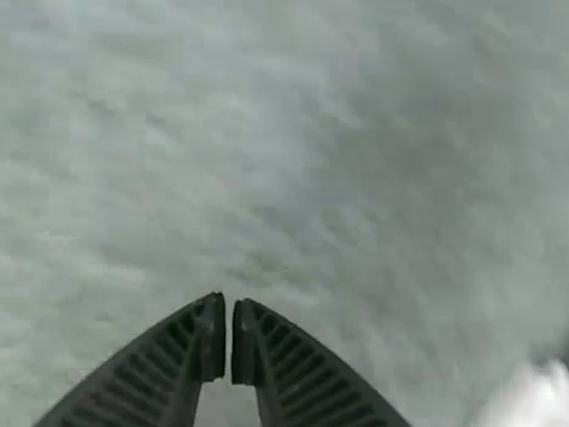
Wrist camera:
[request] nearer the camera? the spot at pixel (x=312, y=419) or the spot at pixel (x=134, y=124)
[reply] spot at pixel (x=312, y=419)
[request] More than 0.5 m between the camera and the spot at pixel (x=462, y=305)? (Y/N)
[reply] N
[request] From where this photo was taken, how far away is the spot at pixel (x=77, y=129) in m? Digits only.
[reply] 0.203
[request] Estimate the distance that separates the spot at pixel (x=462, y=305) and the spot at pixel (x=86, y=132). (in m) Digits only.
[reply] 0.169
[request] Quick one: depth of the spot at pixel (x=86, y=132) in m? Digits only.
[reply] 0.203
[request] Kindly provide the distance between the spot at pixel (x=265, y=46) and the spot at pixel (x=545, y=281). (in m) Digits only.
[reply] 0.155
[request] Tell me the distance between the camera and the spot at pixel (x=545, y=281). (in m) Digits only.
[reply] 0.239
[request] Depth of the spot at pixel (x=265, y=46) from the viewer in m? Digits only.
[reply] 0.208
